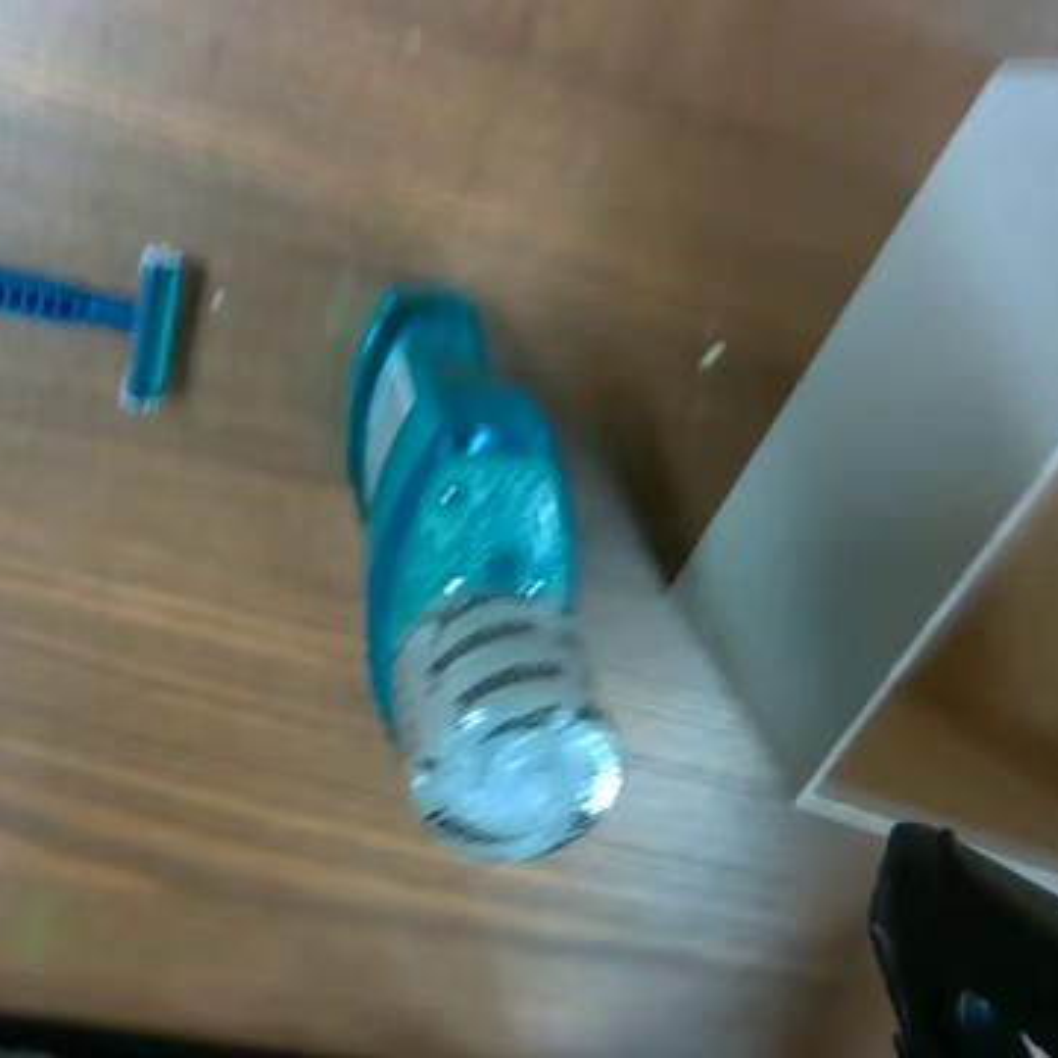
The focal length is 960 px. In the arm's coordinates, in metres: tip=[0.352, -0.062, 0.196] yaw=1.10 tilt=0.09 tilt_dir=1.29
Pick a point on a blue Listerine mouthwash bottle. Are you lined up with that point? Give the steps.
Blue Listerine mouthwash bottle: at (462, 489)
Going straight down, the gripper lands at: (376, 504)
Gap right in the image: about 0.014 m
Gap up in the image: about 0.008 m
Image right, in the arm's axes = (cos(yaw), sin(yaw)) = (cos(1.10), sin(1.10)) = (0.454, 0.891)
Image up, in the arm's axes = (-sin(yaw), cos(yaw)) = (-0.891, 0.454)
Move = gap right * image right + gap up * image up = 0.014 * (0.454, 0.891) + 0.008 * (-0.891, 0.454) = (-0.001, 0.016) m
New position = tip + move = (0.352, -0.062) + (-0.001, 0.016) = (0.351, -0.046) m
Distance to move = sqrt((-0.001)^2 + 0.016^2) = 0.016 m
Lined up (within 0.02 m)? 0.016 < 0.02, so yes
